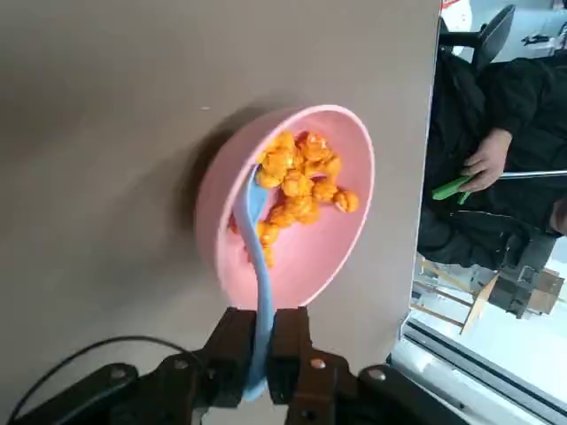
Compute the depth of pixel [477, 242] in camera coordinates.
0.982 metres
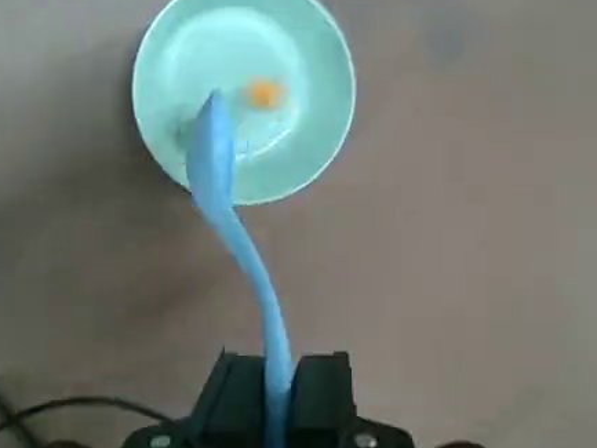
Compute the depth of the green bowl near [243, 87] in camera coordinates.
0.317 metres
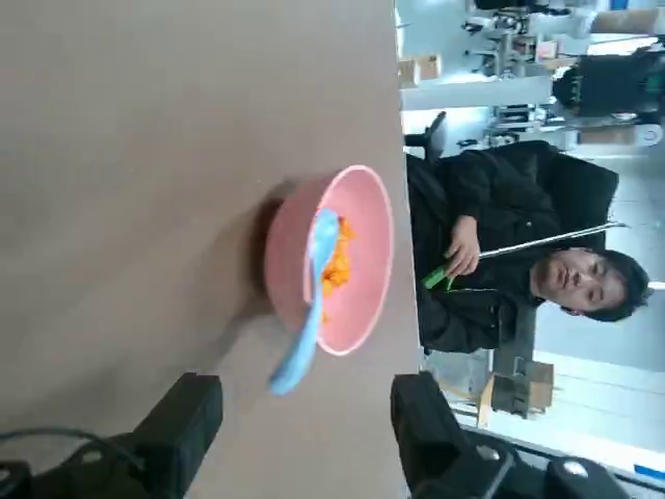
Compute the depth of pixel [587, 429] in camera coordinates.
3.945 metres
